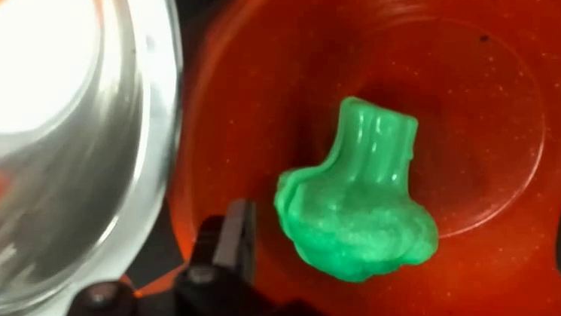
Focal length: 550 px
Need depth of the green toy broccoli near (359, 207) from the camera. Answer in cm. About 17.4cm.
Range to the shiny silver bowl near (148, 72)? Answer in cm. About 13.4cm.
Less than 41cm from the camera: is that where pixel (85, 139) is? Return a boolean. True
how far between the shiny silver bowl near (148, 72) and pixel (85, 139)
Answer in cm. About 9.7cm.
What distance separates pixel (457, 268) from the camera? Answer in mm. About 218mm.
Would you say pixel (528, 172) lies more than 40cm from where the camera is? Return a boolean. False
